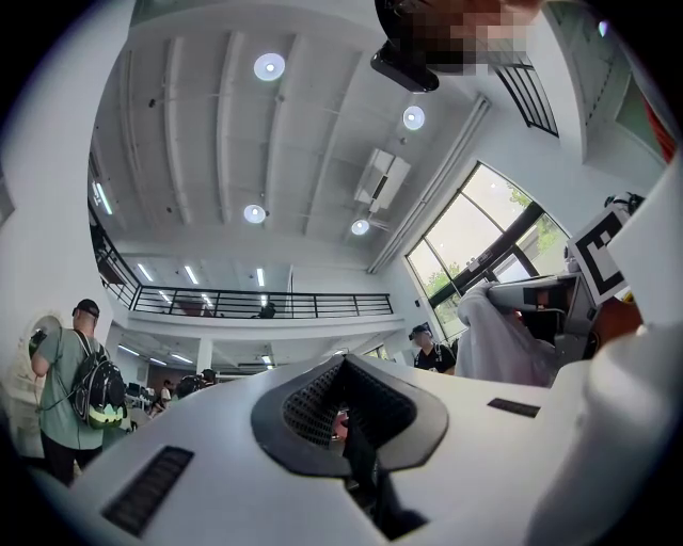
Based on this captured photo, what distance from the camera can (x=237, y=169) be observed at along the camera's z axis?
12.022 ft

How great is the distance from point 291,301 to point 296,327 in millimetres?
1014

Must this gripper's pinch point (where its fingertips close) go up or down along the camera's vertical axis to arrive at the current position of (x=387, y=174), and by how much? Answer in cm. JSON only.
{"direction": "up", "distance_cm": 283.3}

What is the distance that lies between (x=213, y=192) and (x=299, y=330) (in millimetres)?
4931

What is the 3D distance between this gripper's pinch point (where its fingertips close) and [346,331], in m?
4.648

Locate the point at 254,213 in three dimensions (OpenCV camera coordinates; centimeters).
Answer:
(-229.5, -158.1, 373.5)

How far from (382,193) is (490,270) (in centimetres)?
364.5

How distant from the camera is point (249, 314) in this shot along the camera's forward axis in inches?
169.66

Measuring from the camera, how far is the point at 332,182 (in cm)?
463.1

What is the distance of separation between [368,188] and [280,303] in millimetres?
4322

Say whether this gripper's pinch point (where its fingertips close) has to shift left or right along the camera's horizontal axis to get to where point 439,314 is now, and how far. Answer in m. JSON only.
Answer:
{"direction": "right", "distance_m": 2.994}

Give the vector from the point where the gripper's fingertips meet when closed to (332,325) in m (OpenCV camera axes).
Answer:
(-0.300, 1.400, 4.290)

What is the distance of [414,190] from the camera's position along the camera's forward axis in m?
4.412

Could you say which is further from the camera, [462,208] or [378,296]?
[378,296]

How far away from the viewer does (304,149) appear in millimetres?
3729

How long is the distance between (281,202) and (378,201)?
3119mm

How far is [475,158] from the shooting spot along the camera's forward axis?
10.488ft

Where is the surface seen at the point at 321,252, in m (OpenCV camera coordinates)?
(-0.794, -0.838, 5.988)

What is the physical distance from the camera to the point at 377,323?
4.914 m

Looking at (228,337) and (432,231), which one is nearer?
(228,337)

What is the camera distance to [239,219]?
493.7 cm

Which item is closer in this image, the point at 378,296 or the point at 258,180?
the point at 258,180

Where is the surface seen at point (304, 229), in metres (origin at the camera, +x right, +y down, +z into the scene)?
(-1.435, -1.683, 5.844)

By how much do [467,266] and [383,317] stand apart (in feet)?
9.746

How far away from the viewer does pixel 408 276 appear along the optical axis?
17.303 ft
